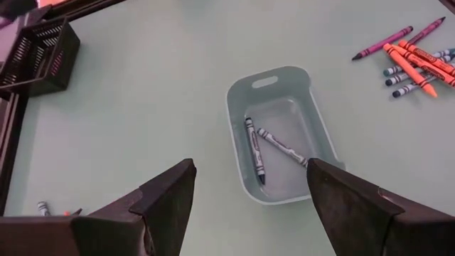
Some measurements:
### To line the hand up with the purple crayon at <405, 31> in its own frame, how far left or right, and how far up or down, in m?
Move the gripper 0.237 meters to the right and 0.076 meters up.

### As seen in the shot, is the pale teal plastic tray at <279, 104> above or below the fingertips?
The pale teal plastic tray at <279, 104> appears above the fingertips in the shot.

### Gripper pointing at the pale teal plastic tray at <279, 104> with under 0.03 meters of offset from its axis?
no

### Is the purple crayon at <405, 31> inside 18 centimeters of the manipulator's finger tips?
no

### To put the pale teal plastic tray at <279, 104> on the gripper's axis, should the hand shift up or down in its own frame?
The gripper should go down.

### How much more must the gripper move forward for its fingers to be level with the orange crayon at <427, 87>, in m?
Around 0.180 meters to go.

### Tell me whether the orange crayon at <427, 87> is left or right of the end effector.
Should be right.

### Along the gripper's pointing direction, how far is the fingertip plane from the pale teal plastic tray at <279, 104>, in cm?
21.9 centimeters or so.

